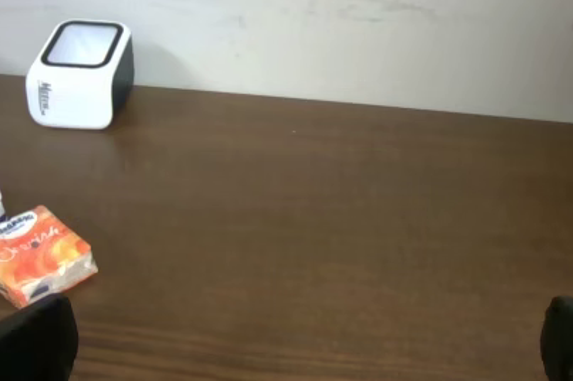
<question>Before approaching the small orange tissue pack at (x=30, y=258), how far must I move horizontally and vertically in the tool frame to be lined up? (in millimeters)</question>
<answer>It's 178 mm to the left and 114 mm down.</answer>
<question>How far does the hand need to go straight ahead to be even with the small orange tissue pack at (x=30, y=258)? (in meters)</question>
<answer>About 0.168 m.</answer>
